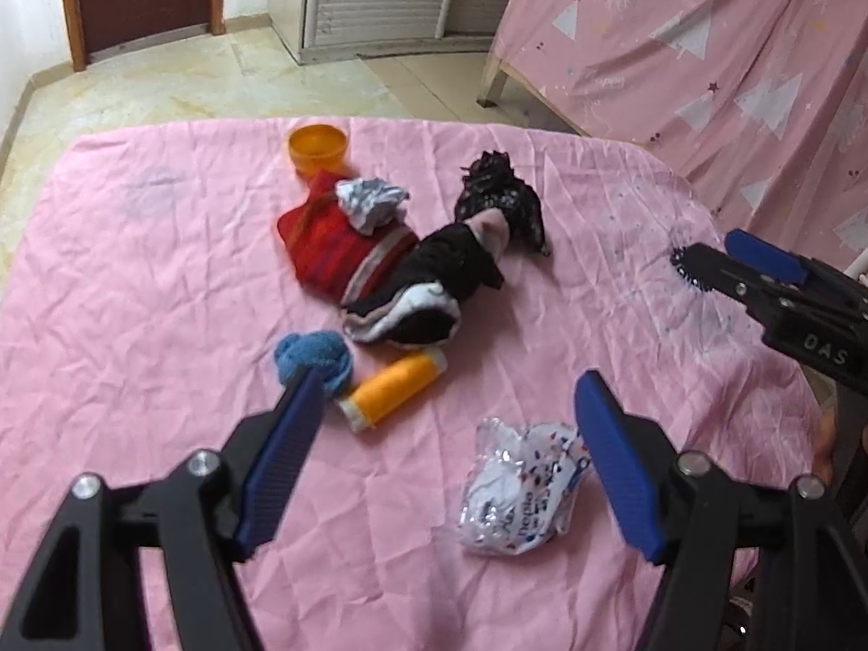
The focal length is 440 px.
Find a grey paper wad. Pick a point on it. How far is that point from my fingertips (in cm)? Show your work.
Where the fingertips would meet: pixel (447, 386), depth ≈ 13.1 cm
Grey paper wad: pixel (371, 200), depth ≈ 22.8 cm
Ahead = object depth - fingertip depth = 22.8 - 13.1 = 9.7 cm
Right of the fingertips ≈ -4.0 cm
Down from the fingertips ≈ -7.3 cm
Total distance = √(ahead² + right² + down²) = √(9.7² + (-4.0)² + (-7.3)²) = 12.8 cm
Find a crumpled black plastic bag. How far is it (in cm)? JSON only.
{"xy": [502, 200], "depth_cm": 26.5}
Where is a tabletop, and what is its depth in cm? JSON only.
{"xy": [108, 278], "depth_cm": 19.7}
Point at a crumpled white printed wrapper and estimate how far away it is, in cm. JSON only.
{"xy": [524, 491], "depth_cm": 16.1}
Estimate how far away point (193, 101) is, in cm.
150.3
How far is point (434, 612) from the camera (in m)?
0.141
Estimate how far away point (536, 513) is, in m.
0.156
